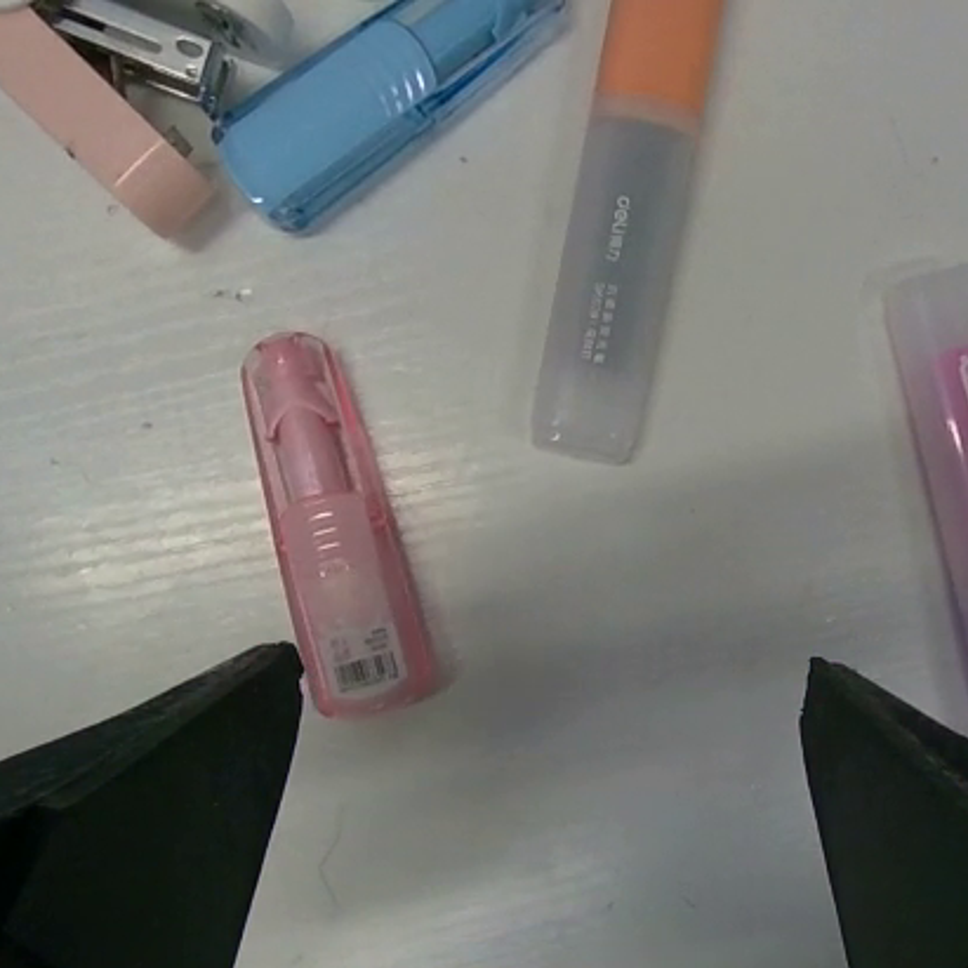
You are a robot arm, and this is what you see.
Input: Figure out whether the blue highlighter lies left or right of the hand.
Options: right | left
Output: left
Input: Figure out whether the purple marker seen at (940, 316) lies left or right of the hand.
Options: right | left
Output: right
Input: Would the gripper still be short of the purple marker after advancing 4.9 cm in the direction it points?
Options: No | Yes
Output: Yes
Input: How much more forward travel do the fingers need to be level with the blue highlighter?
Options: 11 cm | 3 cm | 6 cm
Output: 11 cm
